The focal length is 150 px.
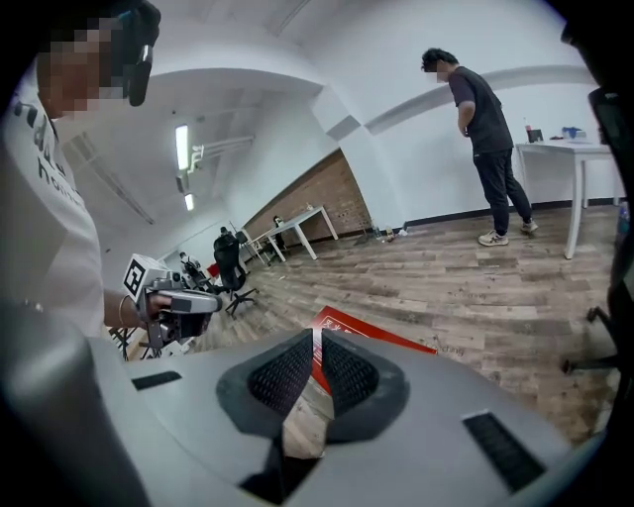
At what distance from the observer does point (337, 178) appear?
2.233 meters

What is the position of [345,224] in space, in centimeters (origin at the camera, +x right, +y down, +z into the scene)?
(52.8, -59.3, 264.8)

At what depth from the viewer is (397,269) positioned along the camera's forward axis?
1296mm

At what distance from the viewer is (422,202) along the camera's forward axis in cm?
162.4

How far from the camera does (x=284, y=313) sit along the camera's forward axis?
1.546 m

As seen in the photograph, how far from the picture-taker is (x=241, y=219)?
16.741ft

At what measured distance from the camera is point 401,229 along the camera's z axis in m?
1.837

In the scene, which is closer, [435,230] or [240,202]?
[435,230]

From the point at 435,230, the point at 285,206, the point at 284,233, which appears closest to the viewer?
the point at 435,230

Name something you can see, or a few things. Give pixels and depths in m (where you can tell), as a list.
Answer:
- box (383, 335): 0.311 m
- white table (575, 159)

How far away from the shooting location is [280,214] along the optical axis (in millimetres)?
3646

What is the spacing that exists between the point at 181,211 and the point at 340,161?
18.454ft

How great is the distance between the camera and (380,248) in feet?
5.911

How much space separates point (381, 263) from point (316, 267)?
99.2 centimetres

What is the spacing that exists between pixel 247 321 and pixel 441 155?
306.6 cm

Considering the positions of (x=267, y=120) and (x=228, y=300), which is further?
(x=228, y=300)

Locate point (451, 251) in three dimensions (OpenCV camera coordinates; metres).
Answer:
(1.229, -0.054, 1.090)

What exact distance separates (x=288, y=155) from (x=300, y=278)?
2.188 metres
